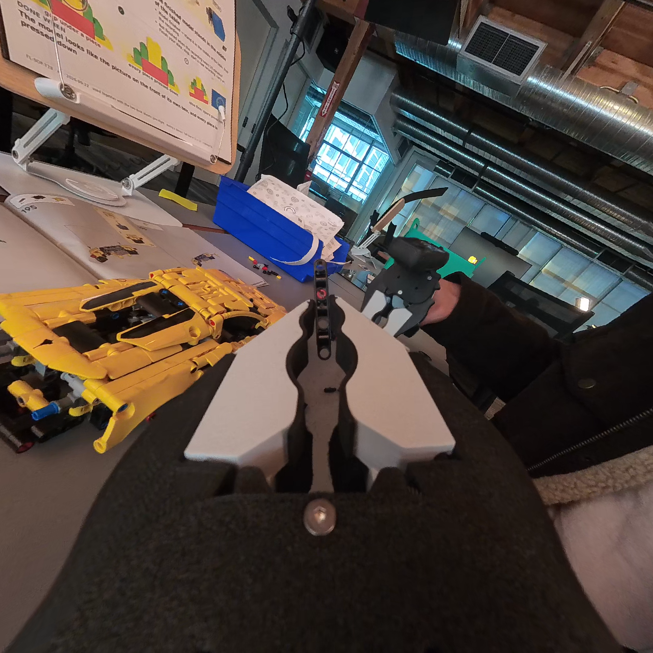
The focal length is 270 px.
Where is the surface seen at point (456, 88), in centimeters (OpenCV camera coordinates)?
(201.2, -368.9, 424.8)

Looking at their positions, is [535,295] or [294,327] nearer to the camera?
[294,327]

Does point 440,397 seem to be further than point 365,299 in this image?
No

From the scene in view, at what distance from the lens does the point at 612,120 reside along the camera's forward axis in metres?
2.513

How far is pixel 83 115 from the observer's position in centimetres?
30.2

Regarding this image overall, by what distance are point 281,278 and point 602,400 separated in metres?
0.503

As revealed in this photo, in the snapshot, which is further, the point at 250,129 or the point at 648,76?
the point at 250,129

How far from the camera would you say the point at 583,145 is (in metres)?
3.788

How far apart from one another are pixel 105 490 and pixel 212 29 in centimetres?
60.8

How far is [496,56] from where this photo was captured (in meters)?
2.622

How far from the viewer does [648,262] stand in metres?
4.470

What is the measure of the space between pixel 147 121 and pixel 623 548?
2.119 ft

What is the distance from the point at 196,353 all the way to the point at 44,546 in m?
0.112

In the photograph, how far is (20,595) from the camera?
10.7cm

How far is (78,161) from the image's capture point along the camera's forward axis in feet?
6.342

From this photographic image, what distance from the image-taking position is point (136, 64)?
0.334 meters

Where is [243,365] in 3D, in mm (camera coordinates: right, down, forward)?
(-27, 13, 90)
